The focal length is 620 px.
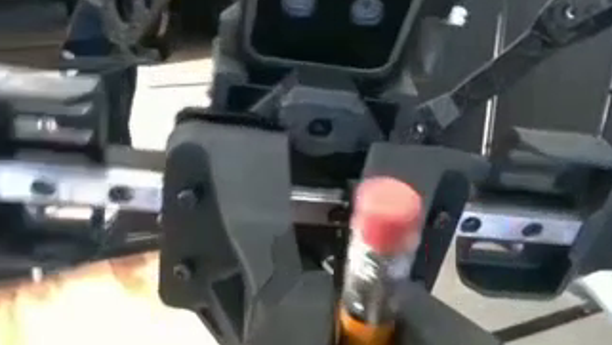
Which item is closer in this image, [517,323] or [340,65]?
[340,65]

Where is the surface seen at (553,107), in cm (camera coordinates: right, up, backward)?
(99.6, 25.9, -248.6)

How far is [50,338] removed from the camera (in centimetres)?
61.6

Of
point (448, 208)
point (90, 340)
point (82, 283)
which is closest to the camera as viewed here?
point (448, 208)

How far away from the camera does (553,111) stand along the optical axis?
97.91 inches

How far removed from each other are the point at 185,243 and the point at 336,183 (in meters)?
0.048

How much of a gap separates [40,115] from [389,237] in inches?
5.36

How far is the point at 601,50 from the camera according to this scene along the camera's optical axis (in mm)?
2205

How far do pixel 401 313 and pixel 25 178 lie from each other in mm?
141

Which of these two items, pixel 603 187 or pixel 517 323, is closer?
pixel 603 187

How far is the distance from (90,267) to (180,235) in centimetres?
62.0

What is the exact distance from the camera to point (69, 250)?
197 mm

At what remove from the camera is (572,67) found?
92.65 inches

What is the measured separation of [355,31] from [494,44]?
2.754 metres

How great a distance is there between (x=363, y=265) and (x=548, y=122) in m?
2.648

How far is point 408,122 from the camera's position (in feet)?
0.630

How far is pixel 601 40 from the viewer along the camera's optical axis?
2.201m

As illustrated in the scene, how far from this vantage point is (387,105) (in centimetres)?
19.0

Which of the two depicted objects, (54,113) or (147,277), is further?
(147,277)

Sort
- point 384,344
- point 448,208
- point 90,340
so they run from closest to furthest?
point 384,344, point 448,208, point 90,340

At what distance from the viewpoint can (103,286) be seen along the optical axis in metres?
0.709

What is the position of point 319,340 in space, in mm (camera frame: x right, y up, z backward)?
(2, -21, -76)

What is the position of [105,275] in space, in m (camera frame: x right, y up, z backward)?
(-0.240, -0.124, -0.737)
